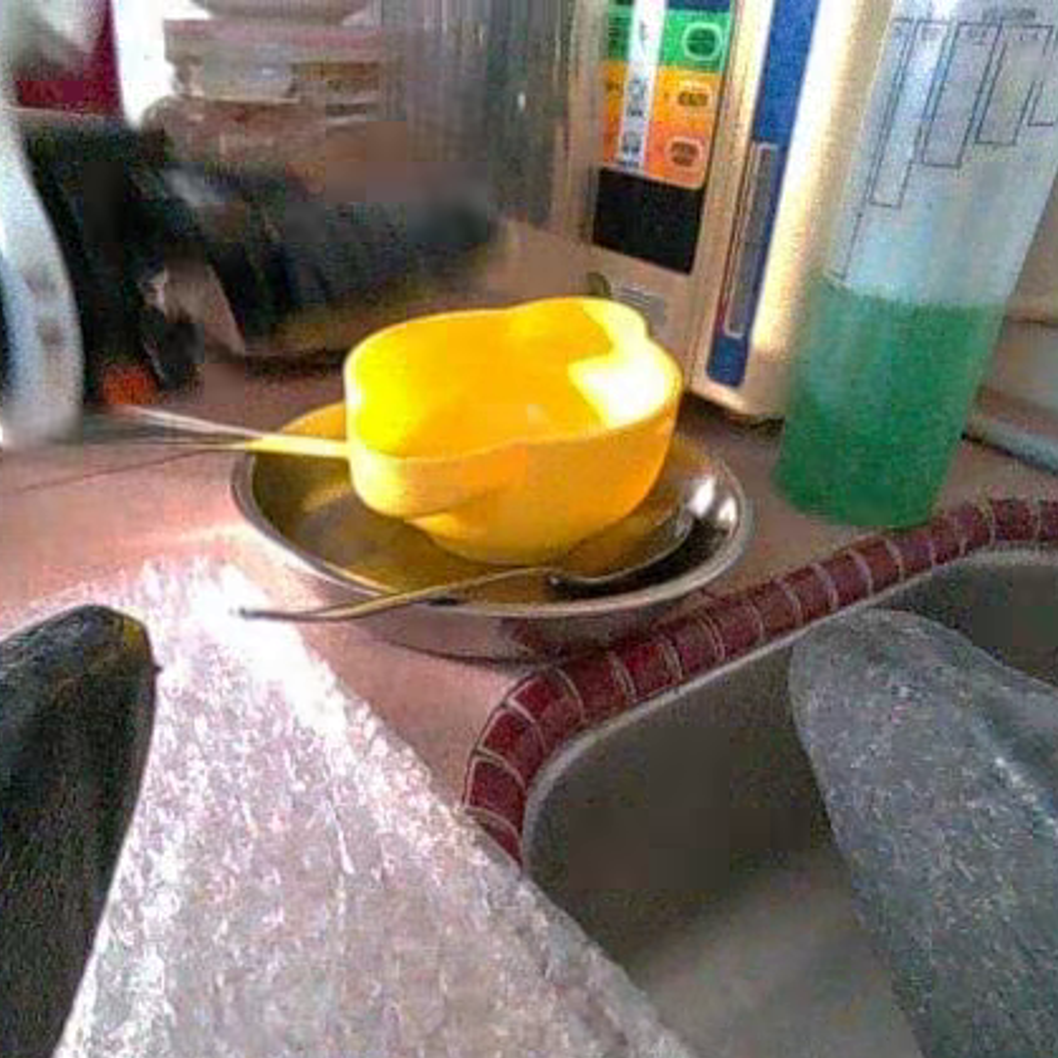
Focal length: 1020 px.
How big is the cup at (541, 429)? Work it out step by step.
Real size: about 9.9 cm
Edge pixels: (347, 457), (677, 411)
Apparent size = sqrt((677 - 347)^2 + (457 - 411)^2) = 333 px
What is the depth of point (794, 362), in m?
0.37
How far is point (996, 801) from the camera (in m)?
0.07
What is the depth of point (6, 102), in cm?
19.4
